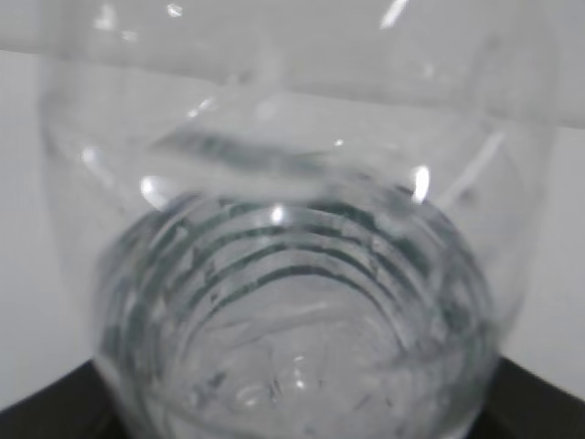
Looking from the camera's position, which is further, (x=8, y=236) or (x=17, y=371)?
(x=8, y=236)

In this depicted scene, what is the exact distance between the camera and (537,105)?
404 millimetres

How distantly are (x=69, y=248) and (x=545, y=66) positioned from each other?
1.307ft

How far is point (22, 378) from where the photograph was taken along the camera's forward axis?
19.2 cm

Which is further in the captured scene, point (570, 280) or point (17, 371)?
point (570, 280)

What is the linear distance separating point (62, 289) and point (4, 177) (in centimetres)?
12.2

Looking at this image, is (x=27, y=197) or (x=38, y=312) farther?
(x=27, y=197)

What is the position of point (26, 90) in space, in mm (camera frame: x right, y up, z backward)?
(-243, 102, -410)

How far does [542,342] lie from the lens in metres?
0.22

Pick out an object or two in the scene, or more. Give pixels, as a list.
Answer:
- ribbed bottle (292, 274)

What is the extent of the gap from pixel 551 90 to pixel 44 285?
0.42m

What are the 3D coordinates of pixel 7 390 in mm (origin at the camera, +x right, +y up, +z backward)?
(-119, -78, -187)

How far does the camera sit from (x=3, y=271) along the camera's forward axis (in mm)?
239

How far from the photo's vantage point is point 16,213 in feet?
0.91

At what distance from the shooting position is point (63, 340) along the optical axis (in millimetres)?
208

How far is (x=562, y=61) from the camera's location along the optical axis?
1.303 ft

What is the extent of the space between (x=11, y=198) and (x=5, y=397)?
0.15m

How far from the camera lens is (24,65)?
45.3cm
